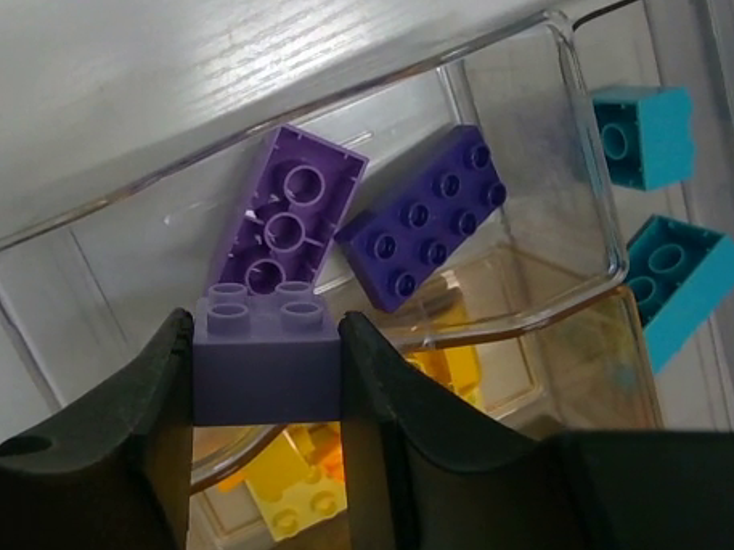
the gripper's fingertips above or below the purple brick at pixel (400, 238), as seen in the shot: below
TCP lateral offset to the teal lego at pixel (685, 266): right: 14.9 centimeters
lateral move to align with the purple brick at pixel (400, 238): right: 4.2 centimeters
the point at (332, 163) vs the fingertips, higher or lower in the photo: higher
